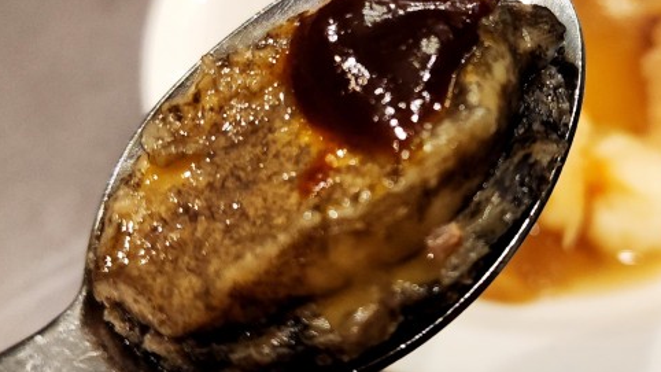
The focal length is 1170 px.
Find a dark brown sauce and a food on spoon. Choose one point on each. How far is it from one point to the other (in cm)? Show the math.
Dark brown sauce: at (381, 62), depth: about 11.6 cm
Food on spoon: at (332, 177), depth: about 11.6 cm
Gap in the image plane: about 1.2 cm
Depth gap = 11.6 - 11.6 = 0.0 cm
Distance = sqrt(gap in the image plane^2 + depth gap^2) = sqrt(1.2^2 + 0.0^2) = 1.2 cm
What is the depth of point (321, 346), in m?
0.118
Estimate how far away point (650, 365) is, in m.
0.142
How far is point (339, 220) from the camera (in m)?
0.113
